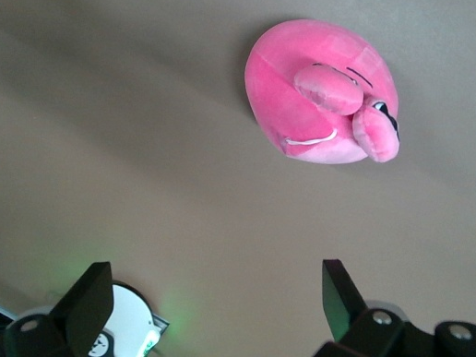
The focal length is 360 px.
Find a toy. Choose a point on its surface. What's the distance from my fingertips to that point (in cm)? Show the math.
Where the fingertips would meet: pixel (217, 267), depth ≈ 16.4 cm
Toy: pixel (324, 99), depth ≈ 29.6 cm
Forward = object depth − fingertip depth = 29.6 − 16.4 = 13.2 cm
Right of the fingertips ≈ 8.0 cm
Down from the fingertips ≈ -9.1 cm
Straight-line distance = √(forward² + right² + down²) = √(13.2² + 8.0² + (-9.1)²) = 17.9 cm
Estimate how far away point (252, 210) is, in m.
0.564
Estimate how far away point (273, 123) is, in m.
0.389
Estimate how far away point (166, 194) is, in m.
0.581
